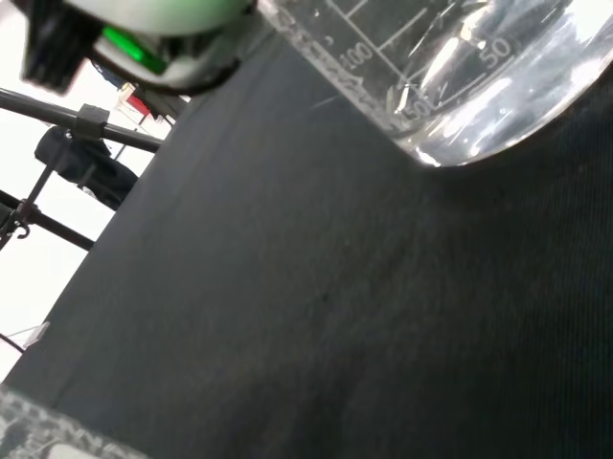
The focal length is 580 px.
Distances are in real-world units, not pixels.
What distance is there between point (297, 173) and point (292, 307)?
0.265ft

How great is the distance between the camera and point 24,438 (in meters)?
0.096

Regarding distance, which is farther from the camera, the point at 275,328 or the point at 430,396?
the point at 275,328

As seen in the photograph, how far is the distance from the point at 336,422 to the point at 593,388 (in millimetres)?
55

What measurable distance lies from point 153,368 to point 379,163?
0.402 ft

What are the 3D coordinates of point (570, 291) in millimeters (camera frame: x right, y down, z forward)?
(42, 10, 95)

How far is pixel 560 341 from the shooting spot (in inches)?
3.59

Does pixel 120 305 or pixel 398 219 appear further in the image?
pixel 120 305

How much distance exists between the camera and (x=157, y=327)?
260 mm

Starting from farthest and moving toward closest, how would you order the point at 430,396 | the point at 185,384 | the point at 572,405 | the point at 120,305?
the point at 120,305 → the point at 185,384 → the point at 430,396 → the point at 572,405

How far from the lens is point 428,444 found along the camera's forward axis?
0.099 meters

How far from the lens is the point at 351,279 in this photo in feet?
0.498

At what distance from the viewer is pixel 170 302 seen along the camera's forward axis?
0.879 feet

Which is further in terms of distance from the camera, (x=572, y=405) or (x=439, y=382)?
(x=439, y=382)

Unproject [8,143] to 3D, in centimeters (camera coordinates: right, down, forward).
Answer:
(-166.9, -48.2, 327.7)

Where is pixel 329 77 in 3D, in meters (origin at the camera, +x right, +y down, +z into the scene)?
(0.005, -0.038, 0.147)

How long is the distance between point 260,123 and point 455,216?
0.229 meters

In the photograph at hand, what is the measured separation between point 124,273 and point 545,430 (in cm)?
34.1

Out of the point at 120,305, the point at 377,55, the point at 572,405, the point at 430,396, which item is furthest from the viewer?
the point at 120,305

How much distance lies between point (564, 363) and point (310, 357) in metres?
0.069

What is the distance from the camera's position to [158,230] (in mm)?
387

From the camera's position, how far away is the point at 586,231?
0.329ft

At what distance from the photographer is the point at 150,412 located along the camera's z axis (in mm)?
205
